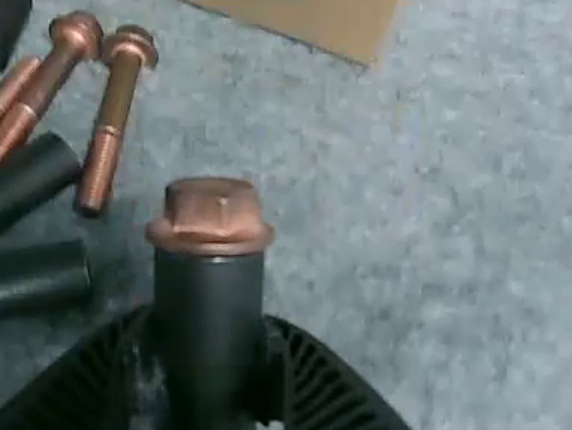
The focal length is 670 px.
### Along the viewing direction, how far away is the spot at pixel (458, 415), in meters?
Close to 0.185 meters.

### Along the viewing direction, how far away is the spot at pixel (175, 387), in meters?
Close to 0.109 meters.

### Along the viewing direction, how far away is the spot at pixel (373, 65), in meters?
Close to 0.265 meters.

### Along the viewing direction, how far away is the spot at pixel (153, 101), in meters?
Close to 0.240 meters.

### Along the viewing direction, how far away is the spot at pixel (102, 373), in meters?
Close to 0.102 meters.

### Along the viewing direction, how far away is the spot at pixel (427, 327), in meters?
Close to 0.199 meters.

